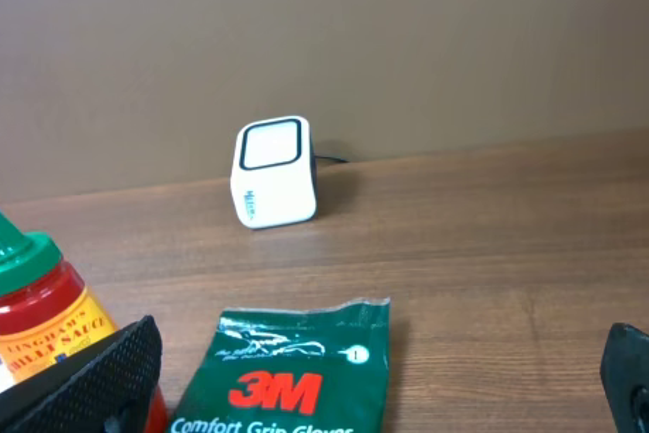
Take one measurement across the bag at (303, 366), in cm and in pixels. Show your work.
True size ≈ 13.2 cm
Edge pixels: (201, 366), (388, 366)
Size in the image = 388 - 201 = 187 px
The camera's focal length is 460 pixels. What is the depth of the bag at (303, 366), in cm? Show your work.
Depth = focal length * true size / size in the image = 460 * 13.2 / 187 = 32.5 cm
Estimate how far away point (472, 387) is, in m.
0.292
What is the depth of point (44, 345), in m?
0.225
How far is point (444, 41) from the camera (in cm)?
55.5
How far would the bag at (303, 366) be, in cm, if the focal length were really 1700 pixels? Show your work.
Depth = focal length * true size / size in the image = 1700 * 13.2 / 187 = 120.0 cm
